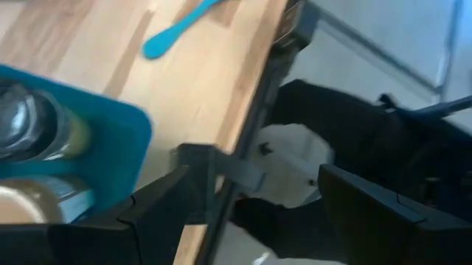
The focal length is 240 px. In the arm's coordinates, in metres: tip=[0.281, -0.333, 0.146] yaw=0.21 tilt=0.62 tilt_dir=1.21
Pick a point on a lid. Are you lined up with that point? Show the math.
Lid: pixel (20, 210)
Going straight down, the gripper lands at: (216, 175)
Gap right in the picture ≈ -0.105 m
Gap up in the picture ≈ -0.016 m
Picture right, in the arm's axes = (cos(yaw), sin(yaw)) = (cos(0.21), sin(0.21)) = (0.978, 0.208)
Picture up, in the arm's axes = (-sin(yaw), cos(yaw)) = (-0.208, 0.978)
Move = gap right × picture right + gap up × picture up = -0.105 × (0.978, 0.208) + (-0.016) × (-0.208, 0.978) = (-0.099, -0.037) m
Target = tip + move = (0.281, -0.333) + (-0.099, -0.037) = (0.182, -0.370) m
Length of the move = √((-0.099)² + (-0.037)²) = 0.106 m
Lined up (within 0.02 m)? 0.106 ≥ 0.02, so no
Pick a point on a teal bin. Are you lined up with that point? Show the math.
Teal bin: pixel (108, 165)
Going straight down, the gripper lands at: (216, 175)
Gap right in the picture ≈ -0.083 m
Gap up in the picture ≈ 0.009 m
Picture right, in the arm's axes = (cos(yaw), sin(yaw)) = (cos(0.21), sin(0.21)) = (0.978, 0.208)
Picture up, in the arm's axes = (-sin(yaw), cos(yaw)) = (-0.208, 0.978)
Move = gap right × picture right + gap up × picture up = -0.083 × (0.978, 0.208) + 0.009 × (-0.208, 0.978) = (-0.083, -0.008) m
Target = tip + move = (0.281, -0.333) + (-0.083, -0.008) = (0.198, -0.341) m
Length of the move = √((-0.083)² + (-0.008)²) = 0.083 m
Lined up (within 0.02 m)? 0.083 ≥ 0.02, so no
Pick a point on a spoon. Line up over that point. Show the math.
Spoon: pixel (159, 43)
Going straight down, the gripper lands at: (216, 175)
Gap right in the picture ≈ -0.043 m
Gap up in the picture ≈ 0.136 m
Picture right, in the arm's axes = (cos(yaw), sin(yaw)) = (cos(0.21), sin(0.21)) = (0.978, 0.208)
Picture up, in the arm's axes = (-sin(yaw), cos(yaw)) = (-0.208, 0.978)
Move = gap right × picture right + gap up × picture up = -0.043 × (0.978, 0.208) + 0.136 × (-0.208, 0.978) = (-0.070, 0.124) m
Target = tip + move = (0.281, -0.333) + (-0.070, 0.124) = (0.211, -0.209) m
Length of the move = √((-0.070)² + 0.124²) = 0.142 m
Lined up to begin with (within 0.02 m)? 0.142 ≥ 0.02, so no
